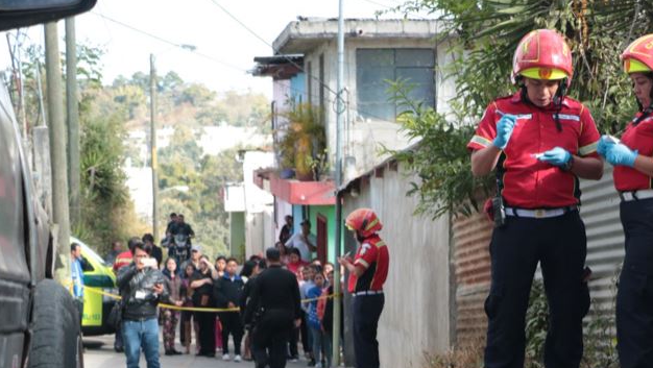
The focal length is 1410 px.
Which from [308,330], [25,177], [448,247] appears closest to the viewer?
[25,177]

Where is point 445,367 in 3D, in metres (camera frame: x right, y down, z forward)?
(1.15, 1.77, 13.60)

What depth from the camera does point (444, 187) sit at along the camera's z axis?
1234 centimetres

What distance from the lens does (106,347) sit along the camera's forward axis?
2828cm

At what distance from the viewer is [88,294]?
86.0ft

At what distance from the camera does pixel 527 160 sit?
757 cm

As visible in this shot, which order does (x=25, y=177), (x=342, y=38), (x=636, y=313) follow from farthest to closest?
(x=342, y=38), (x=636, y=313), (x=25, y=177)

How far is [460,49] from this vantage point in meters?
12.1

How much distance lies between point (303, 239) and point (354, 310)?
15368mm

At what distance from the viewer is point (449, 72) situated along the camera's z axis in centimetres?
1216

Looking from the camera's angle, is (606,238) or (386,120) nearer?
(606,238)

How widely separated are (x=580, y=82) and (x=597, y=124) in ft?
1.77

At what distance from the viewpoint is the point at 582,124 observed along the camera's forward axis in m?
7.68

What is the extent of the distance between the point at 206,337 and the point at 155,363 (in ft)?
36.6

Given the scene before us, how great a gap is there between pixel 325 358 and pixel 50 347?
71.0ft

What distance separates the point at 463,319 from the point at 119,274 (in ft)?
12.7

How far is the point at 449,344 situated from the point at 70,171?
54.6 ft

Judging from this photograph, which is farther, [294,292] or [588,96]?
[294,292]

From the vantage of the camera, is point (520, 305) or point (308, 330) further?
point (308, 330)

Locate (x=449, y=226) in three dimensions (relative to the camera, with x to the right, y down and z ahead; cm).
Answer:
(137, 48, 1580)

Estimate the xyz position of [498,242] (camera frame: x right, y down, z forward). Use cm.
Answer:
(94, 32, 772)

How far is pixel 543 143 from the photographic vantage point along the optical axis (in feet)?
24.9

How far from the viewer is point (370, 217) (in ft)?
53.8
